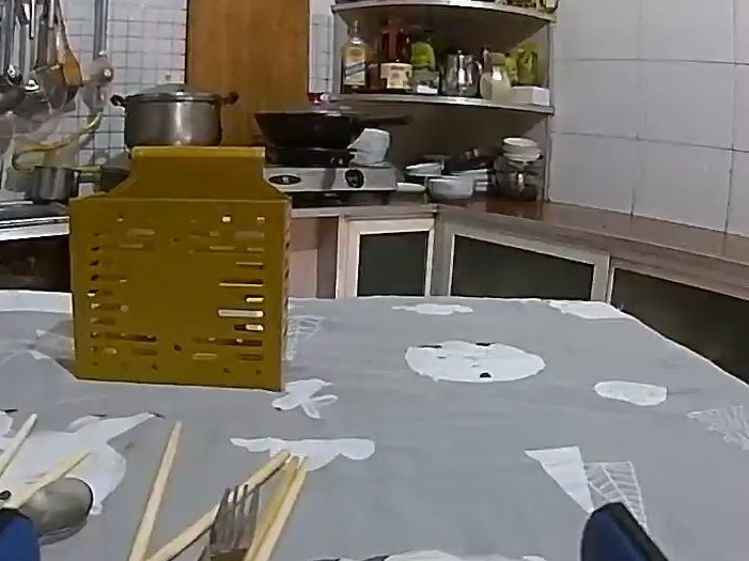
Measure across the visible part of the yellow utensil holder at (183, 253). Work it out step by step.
Actual size ≈ 15.1 cm
Opposite edges: (71, 263), (286, 269)
Apparent size = √((286 - 71)² + (269 - 263)²) = 215 px
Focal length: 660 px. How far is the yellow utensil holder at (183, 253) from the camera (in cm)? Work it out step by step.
Depth = focal length · actual size / apparent size = 660 · 15.1 / 215 = 46.4 cm
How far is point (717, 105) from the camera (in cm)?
154.0
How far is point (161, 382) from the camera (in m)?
0.457
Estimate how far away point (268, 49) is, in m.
1.976
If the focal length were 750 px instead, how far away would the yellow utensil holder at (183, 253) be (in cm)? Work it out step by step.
Depth = focal length · actual size / apparent size = 750 · 15.1 / 215 = 52.7 cm
